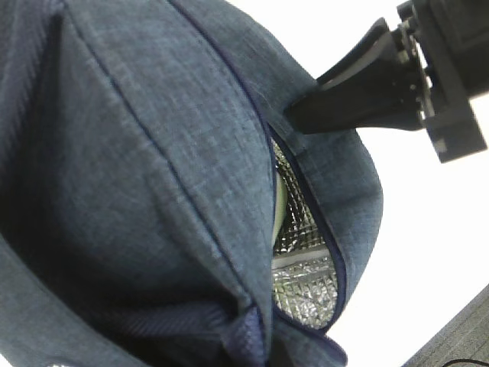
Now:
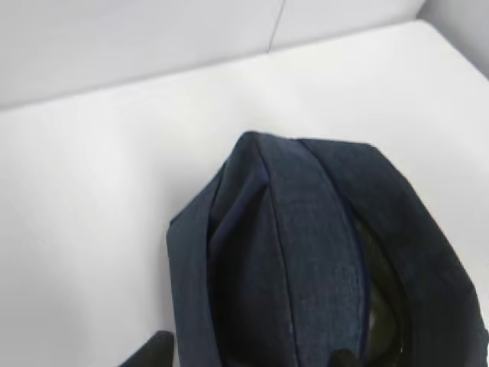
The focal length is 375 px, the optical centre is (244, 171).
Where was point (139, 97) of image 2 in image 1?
out of view
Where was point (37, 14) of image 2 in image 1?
out of view
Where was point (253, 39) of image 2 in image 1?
out of view
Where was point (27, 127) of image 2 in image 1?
out of view
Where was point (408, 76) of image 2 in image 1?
out of view
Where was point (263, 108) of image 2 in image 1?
out of view
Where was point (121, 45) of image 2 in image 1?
out of view
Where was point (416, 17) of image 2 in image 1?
out of view
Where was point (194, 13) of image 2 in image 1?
out of view
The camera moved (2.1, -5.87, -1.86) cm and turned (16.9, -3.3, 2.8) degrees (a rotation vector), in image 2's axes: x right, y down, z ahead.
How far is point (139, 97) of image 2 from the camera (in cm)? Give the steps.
In image 1: out of view, so can't triangulate
Estimated depth ~ 47.2 cm
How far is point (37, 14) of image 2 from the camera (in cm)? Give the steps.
In image 1: out of view, so can't triangulate
Estimated depth ~ 35.1 cm
